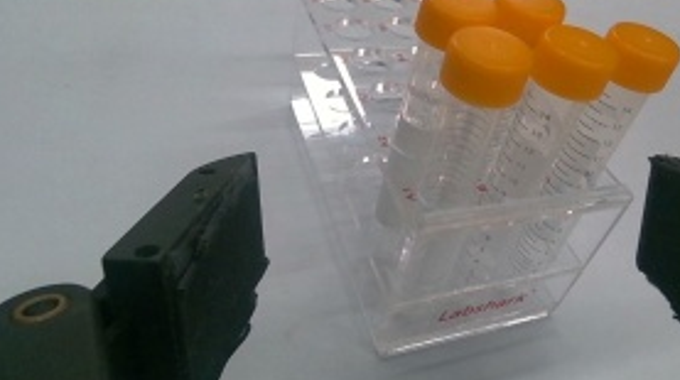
**How wide should I open the fingers to get around the orange cap at column 487, row 67? Use a full sentence.**
Edge to edge, the orange cap at column 487, row 67 spans 2.0 cm.

